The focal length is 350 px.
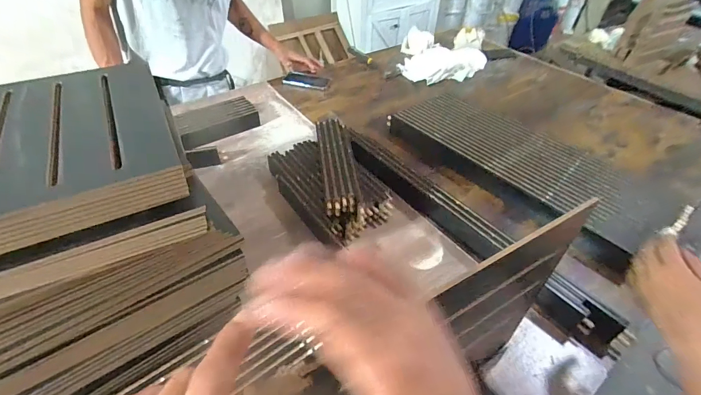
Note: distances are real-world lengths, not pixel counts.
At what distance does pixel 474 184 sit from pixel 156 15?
1.01 meters

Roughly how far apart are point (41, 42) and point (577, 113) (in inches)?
103.56

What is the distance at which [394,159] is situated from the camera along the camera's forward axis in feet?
2.76

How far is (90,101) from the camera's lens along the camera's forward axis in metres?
0.48

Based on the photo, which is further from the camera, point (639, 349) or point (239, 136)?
point (639, 349)

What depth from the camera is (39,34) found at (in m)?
1.91

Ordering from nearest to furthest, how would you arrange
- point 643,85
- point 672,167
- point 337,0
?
point 672,167
point 643,85
point 337,0

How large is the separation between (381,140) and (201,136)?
1.722 feet

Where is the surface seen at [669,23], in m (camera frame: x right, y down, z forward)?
(1.725, -0.938, 1.886)

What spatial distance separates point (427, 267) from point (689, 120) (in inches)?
40.91

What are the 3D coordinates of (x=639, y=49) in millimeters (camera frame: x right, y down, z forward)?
(1461, -746, 1762)

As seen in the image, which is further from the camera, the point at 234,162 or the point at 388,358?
the point at 234,162

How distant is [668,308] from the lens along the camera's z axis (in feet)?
1.42

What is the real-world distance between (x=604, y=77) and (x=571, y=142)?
1.43 meters

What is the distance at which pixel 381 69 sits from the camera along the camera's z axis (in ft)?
4.31

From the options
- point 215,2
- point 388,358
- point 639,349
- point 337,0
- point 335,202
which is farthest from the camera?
point 337,0

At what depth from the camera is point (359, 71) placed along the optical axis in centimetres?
131.4

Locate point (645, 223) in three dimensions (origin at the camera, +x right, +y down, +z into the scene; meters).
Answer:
(0.575, 0.051, 0.681)

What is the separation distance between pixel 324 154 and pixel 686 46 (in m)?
2.16

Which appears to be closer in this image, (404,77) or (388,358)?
(388,358)

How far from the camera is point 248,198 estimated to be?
2.672 ft

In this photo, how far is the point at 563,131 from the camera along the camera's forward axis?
109.3 cm

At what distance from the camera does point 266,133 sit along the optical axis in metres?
1.03
